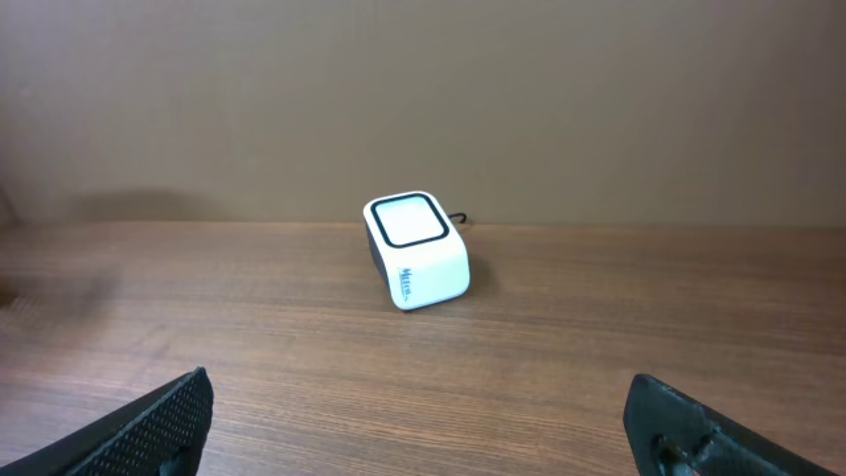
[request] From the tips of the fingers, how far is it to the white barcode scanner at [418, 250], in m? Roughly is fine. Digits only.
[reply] 0.35
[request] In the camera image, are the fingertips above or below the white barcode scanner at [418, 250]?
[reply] below
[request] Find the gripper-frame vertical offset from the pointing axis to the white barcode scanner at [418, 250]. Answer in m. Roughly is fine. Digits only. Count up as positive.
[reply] -0.13
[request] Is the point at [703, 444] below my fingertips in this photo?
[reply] yes
